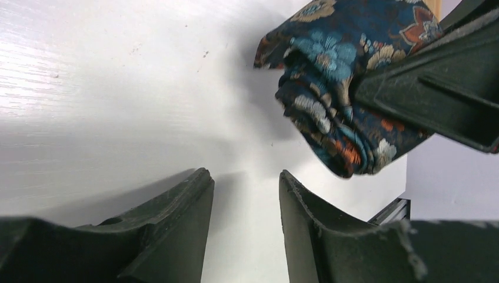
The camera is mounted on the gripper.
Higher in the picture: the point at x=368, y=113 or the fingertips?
The point at x=368, y=113.

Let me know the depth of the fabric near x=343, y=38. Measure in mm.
130 mm.

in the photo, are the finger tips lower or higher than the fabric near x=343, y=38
Lower.

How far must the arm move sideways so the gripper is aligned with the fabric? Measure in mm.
Right: 51 mm.

